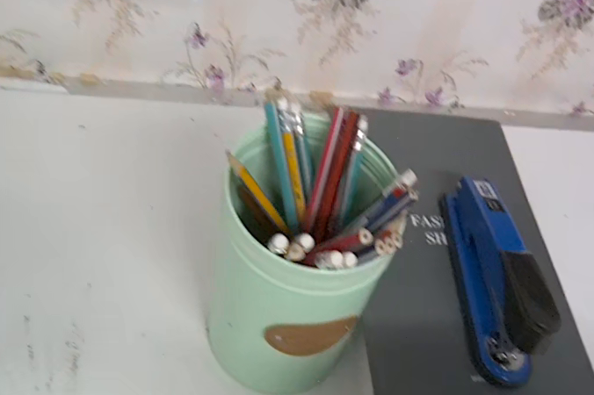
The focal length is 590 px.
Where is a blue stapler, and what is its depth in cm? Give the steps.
Location: (512, 315)
Edges: (485, 181), (525, 383)
Span in pixels = √((525 - 485)² + (383 - 181)²) = 206 px
Physical span ≈ 14.6 cm
Distance from the camera = focal length · physical span / span in pixels = 590 · 14.6 / 206 = 41.8 cm
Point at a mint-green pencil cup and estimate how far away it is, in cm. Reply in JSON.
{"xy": [284, 308], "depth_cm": 32.6}
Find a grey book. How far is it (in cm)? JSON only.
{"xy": [424, 377], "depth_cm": 40.1}
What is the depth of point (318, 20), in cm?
55.5
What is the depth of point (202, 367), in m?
0.424
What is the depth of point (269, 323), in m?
0.342
